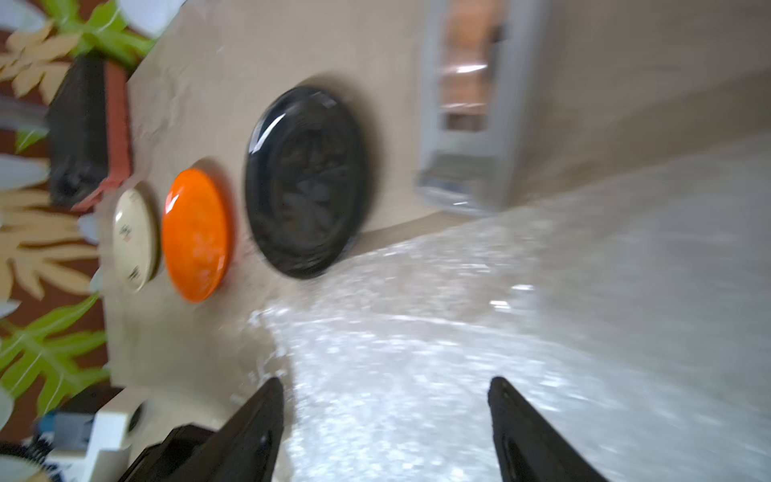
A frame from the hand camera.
- How much should the end effector move right or left, up or down, and forward or back to get to the black plate near 306,156? In millimeters, please.
- left 71 mm / up 42 mm / forward 185 mm
